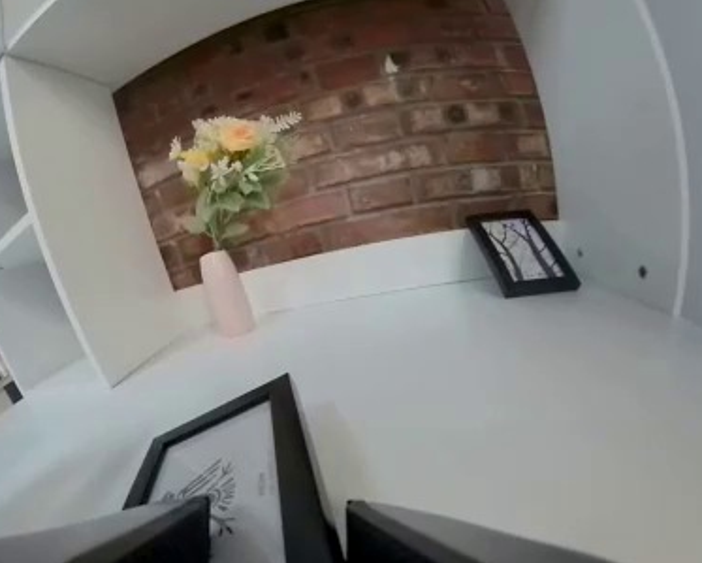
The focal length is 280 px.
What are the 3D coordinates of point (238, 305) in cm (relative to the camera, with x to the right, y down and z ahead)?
(-15.4, 3.0, 37.2)

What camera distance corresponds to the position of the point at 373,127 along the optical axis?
19.78 inches

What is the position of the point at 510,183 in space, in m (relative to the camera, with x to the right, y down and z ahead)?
(0.296, -0.187, 0.526)

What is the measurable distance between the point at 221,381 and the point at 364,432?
16.5 centimetres

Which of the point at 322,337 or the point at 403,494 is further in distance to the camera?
the point at 322,337

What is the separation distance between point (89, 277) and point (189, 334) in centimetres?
19.6

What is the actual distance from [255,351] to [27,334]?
473mm

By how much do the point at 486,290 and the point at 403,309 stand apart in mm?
126

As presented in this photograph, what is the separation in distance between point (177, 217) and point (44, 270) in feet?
1.011

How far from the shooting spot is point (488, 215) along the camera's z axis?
17.61 inches

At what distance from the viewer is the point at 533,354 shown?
0.750 feet

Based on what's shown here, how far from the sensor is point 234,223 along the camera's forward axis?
15.21 inches

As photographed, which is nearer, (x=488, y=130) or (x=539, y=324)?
(x=539, y=324)

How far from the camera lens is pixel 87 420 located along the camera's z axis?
0.625 ft

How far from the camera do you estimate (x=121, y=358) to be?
0.292 metres

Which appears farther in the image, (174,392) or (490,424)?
(174,392)

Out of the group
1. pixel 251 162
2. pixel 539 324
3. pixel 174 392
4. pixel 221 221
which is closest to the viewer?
pixel 174 392

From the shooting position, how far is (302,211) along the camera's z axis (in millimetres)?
528

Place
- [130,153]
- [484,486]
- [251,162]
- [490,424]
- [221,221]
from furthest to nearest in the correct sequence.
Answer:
1. [130,153]
2. [221,221]
3. [251,162]
4. [490,424]
5. [484,486]

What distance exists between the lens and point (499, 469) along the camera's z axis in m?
0.125

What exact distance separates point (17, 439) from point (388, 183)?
2.231 feet

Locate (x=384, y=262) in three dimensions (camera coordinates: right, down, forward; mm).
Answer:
(52, -29, 458)

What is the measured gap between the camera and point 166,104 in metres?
0.469
